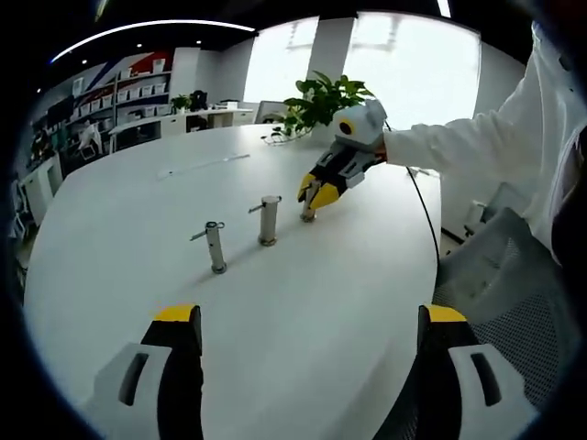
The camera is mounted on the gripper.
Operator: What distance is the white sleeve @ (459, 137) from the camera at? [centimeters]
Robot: Close to 23.7 centimeters.
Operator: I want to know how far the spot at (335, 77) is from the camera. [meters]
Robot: 2.115 meters, roughly.
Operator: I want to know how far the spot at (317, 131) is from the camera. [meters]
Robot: It's 0.796 meters away.
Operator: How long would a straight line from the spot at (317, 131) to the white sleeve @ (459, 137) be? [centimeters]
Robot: I get 65.4 centimeters.
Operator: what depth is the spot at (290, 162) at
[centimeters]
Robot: Maybe 55.6 centimeters.
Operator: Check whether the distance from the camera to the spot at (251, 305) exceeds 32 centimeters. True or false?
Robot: false
